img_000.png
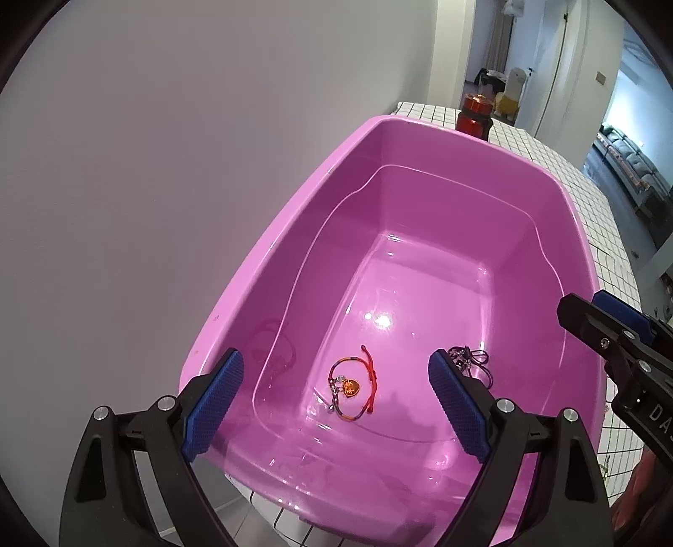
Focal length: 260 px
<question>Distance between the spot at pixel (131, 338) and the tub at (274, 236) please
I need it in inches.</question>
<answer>Straight line: 6.8 in.</answer>
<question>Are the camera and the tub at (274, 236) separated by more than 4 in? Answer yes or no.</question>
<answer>yes</answer>
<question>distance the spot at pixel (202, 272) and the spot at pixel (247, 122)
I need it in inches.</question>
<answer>Looks like 6.7 in.</answer>
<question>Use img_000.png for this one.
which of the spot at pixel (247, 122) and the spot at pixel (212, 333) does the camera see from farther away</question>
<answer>That would be the spot at pixel (247, 122).</answer>
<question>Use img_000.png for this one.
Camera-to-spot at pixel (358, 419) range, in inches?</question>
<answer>That's 10.1 in.</answer>
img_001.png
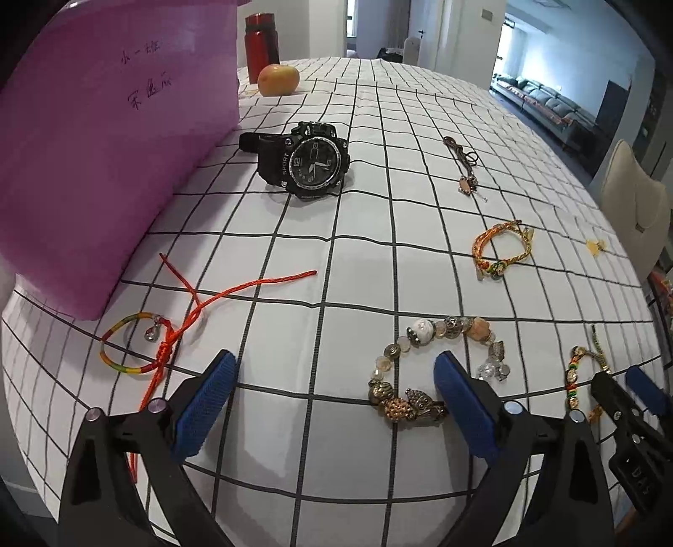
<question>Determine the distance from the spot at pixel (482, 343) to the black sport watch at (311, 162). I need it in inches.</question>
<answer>roughly 6.1 in</answer>
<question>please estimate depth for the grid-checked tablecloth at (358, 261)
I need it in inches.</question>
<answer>Roughly 5.9 in.</answer>
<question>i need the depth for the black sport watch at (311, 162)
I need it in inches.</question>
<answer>The camera is 6.4 in from the black sport watch at (311, 162).</answer>
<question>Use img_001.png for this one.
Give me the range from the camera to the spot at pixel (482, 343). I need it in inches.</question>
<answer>4.7 in.</answer>
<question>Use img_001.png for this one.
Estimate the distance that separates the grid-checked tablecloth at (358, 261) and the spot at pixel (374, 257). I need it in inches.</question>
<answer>I'd say 0.4 in.</answer>
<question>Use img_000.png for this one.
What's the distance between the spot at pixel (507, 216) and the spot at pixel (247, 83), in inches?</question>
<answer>That's roughly 13.7 in.</answer>
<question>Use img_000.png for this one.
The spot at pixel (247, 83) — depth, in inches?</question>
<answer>I'd estimate 7.7 in.</answer>
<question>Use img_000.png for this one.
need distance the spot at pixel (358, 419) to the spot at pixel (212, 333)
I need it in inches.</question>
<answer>Straight line: 8.1 in.</answer>
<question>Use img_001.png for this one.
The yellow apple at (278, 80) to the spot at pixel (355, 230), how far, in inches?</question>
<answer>13.5 in or so.</answer>
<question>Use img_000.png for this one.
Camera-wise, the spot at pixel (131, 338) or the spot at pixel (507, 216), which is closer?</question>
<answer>The spot at pixel (131, 338) sits closer.</answer>
